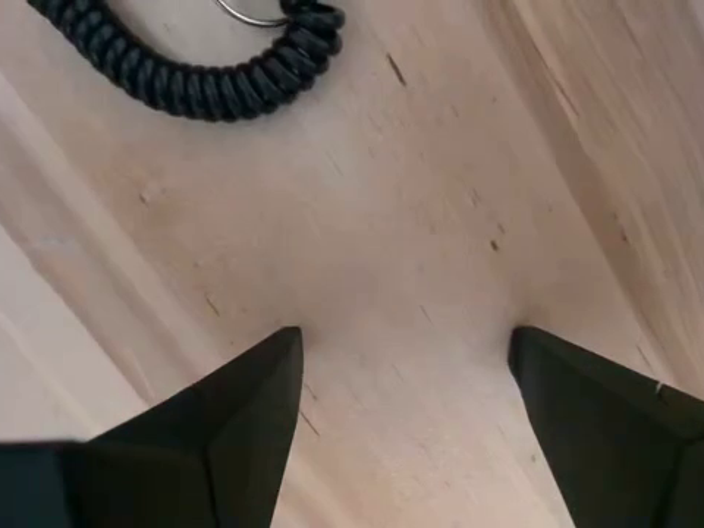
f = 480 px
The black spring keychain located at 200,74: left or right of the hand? left
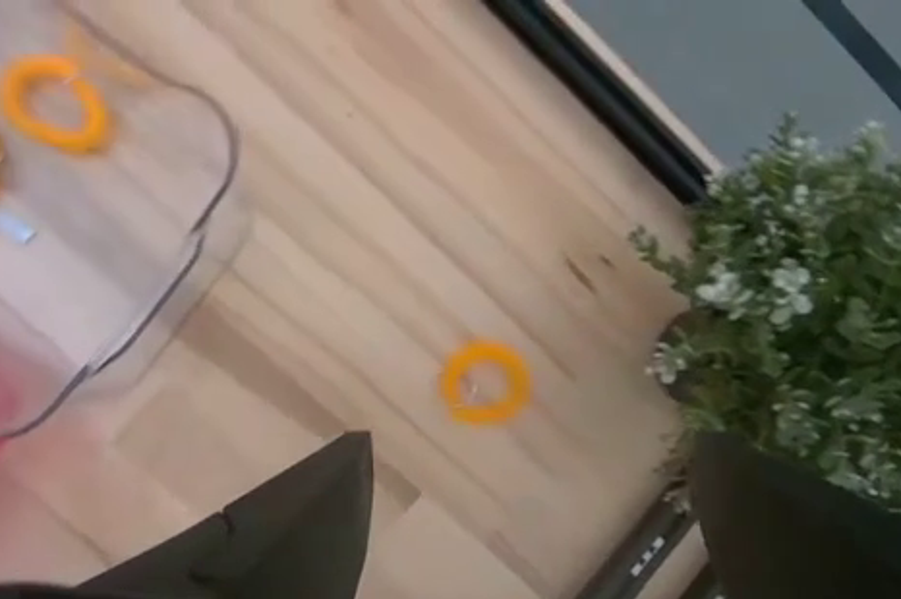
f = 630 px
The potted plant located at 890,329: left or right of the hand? right
